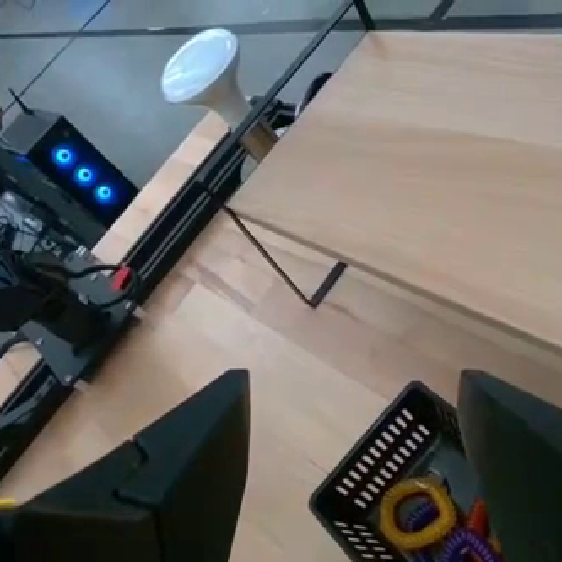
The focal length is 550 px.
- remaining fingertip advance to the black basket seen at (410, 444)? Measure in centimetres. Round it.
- Estimated 23 centimetres.
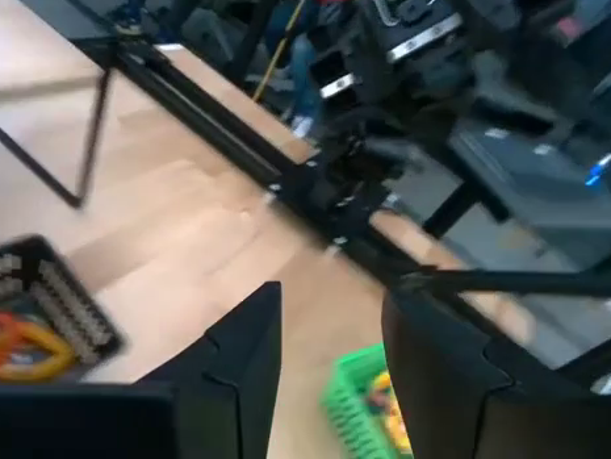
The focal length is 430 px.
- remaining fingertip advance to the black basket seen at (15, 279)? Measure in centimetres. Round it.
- Estimated 19 centimetres.
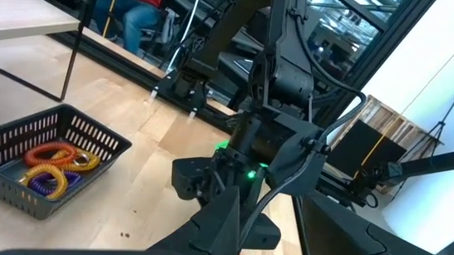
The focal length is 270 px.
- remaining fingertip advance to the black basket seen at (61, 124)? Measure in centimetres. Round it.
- Estimated 32 centimetres.
